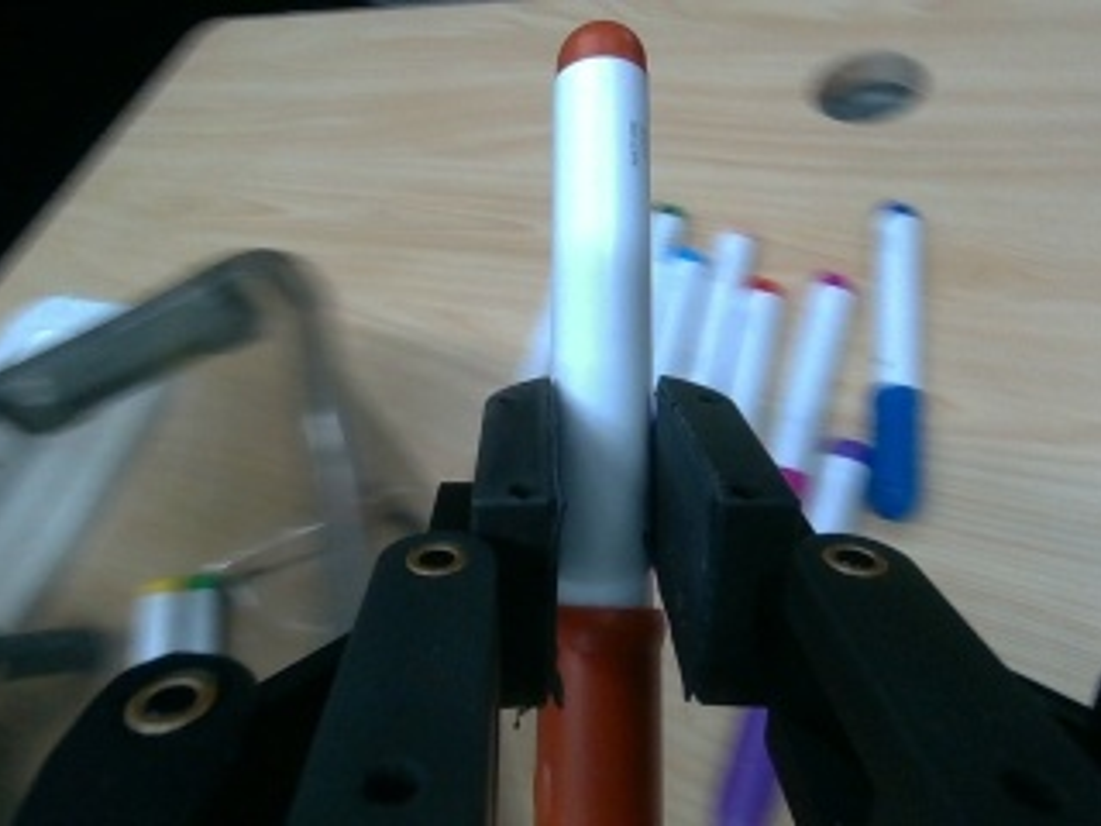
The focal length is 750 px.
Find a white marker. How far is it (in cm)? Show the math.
Location: (603, 180)
Edge pixels: (555, 314), (648, 314)
Span in pixels = 648 − 555 = 93 px
Physical span ≈ 1.3 cm
Depth = focal length × physical span / span in pixels = 750 × 1.3 / 93 = 10.5 cm
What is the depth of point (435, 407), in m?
0.344
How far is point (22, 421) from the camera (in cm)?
25.9
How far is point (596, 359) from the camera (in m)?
0.100
